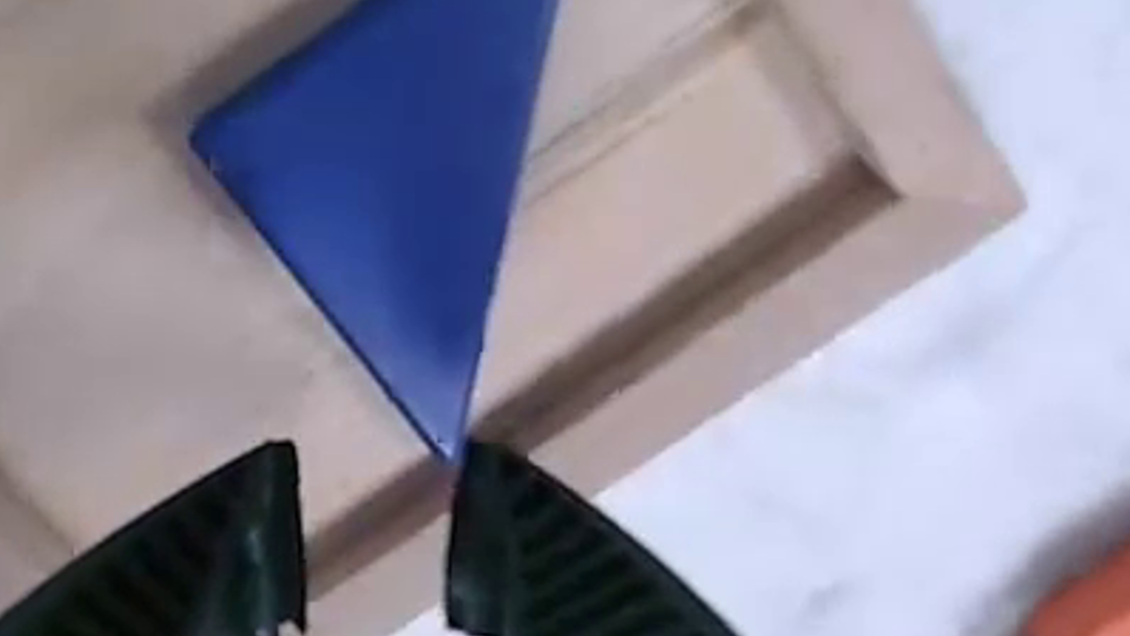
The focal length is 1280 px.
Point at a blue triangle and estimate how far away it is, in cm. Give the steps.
Location: (376, 149)
Edge pixels: (235, 94), (524, 156)
Apparent span = √((524 − 235)² + (156 − 94)²) = 296 px
True span ≈ 3.0 cm
Distance from the camera = focal length × true span ÷ apparent span = 1280 × 3.0 ÷ 296 = 13.0 cm
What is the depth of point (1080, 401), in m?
0.149
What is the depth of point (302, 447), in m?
0.150
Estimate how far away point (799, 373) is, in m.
0.148
